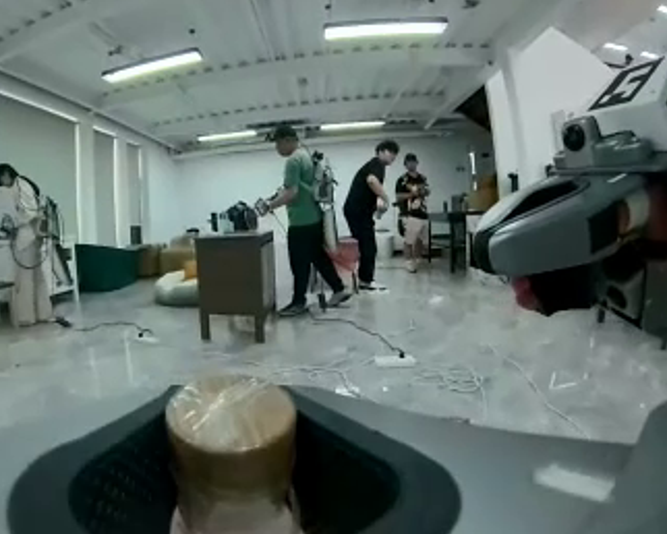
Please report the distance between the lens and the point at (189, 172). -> Somewhere near 5.0 m.
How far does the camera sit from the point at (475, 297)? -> Roughly 3.3 m.
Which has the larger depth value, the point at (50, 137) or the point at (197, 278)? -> The point at (50, 137).
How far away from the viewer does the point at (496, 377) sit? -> About 1.7 m from the camera.
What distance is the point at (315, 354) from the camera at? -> 2.0 m from the camera.
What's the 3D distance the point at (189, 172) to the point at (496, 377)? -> That's roughly 5.3 m.
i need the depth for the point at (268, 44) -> Looks like 3.1 m.
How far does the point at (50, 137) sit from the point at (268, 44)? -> About 3.1 m, straight-line.
